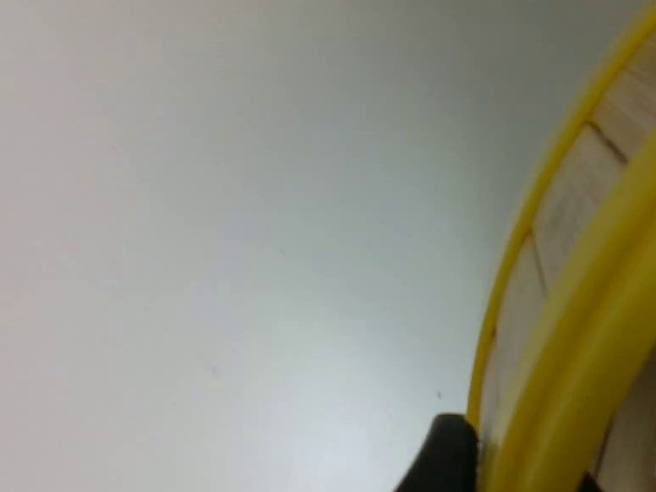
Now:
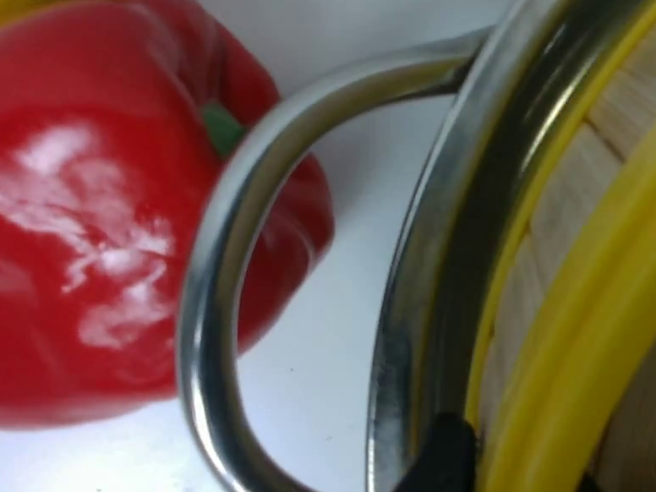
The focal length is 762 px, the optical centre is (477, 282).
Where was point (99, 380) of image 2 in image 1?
out of view
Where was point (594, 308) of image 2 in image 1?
moved
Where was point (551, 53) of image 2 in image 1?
out of view
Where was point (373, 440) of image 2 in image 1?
out of view
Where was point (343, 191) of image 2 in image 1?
out of view
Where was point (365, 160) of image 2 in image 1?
out of view
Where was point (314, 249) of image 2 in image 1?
out of view
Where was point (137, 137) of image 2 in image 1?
out of view
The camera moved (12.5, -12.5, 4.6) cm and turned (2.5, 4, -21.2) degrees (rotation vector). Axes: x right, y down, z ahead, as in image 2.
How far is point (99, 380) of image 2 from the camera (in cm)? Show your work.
Match in image 1: out of view, so can't triangulate
Depth by eye ≈ 12.8 cm
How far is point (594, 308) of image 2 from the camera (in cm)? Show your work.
Match in image 1: it moved, so can't triangulate
Depth by eye ≈ 6.9 cm
